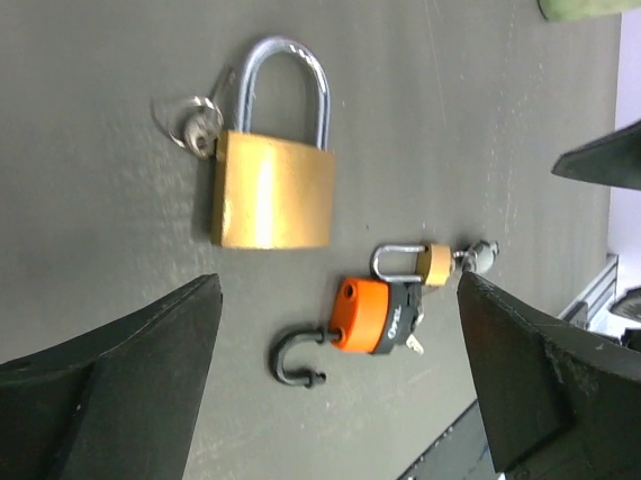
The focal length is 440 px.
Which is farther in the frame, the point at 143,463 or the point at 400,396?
the point at 400,396

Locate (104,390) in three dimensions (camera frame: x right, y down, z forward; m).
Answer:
(-0.038, 0.027, 0.080)

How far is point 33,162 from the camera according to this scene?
0.151 meters

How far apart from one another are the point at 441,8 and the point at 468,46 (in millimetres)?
46

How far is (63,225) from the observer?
160mm

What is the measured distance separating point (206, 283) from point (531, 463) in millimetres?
98

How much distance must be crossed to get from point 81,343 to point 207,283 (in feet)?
0.164

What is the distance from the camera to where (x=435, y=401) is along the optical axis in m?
0.369

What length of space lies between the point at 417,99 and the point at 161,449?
26.6 cm

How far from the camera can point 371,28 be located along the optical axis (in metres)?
0.259

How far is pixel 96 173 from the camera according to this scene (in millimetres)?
165

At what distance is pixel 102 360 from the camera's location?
0.080 meters

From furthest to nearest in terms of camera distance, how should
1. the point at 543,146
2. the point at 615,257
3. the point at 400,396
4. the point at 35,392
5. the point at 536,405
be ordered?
the point at 615,257
the point at 543,146
the point at 400,396
the point at 536,405
the point at 35,392

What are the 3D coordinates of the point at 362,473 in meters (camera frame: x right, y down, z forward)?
(0.030, 0.163, 0.308)

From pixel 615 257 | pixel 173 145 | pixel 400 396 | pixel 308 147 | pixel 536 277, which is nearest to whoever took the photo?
pixel 173 145

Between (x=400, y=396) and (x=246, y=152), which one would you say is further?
(x=400, y=396)

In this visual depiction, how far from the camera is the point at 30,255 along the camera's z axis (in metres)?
0.154

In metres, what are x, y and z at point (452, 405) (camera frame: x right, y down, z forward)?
(0.119, 0.148, 0.392)

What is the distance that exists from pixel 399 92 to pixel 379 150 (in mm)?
43

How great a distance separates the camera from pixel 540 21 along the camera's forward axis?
0.430 metres

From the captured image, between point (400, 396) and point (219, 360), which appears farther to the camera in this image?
point (400, 396)

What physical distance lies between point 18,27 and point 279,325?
0.167 metres

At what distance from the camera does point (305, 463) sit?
0.872 ft
